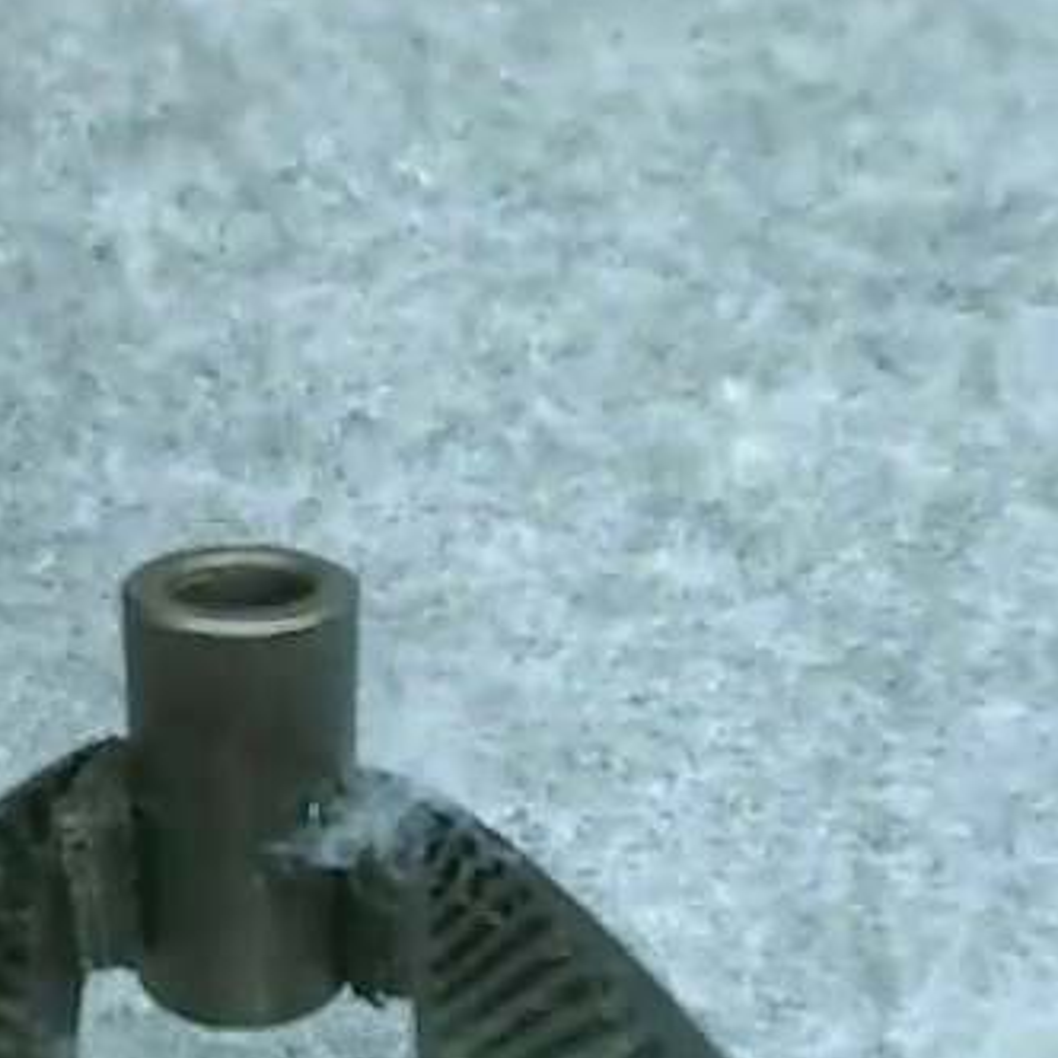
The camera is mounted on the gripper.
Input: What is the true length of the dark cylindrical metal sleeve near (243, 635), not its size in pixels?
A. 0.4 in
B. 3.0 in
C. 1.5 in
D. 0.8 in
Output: C
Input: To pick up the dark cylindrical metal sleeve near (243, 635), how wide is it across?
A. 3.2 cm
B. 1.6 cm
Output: B
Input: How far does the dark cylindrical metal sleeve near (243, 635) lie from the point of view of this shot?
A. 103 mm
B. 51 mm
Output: A
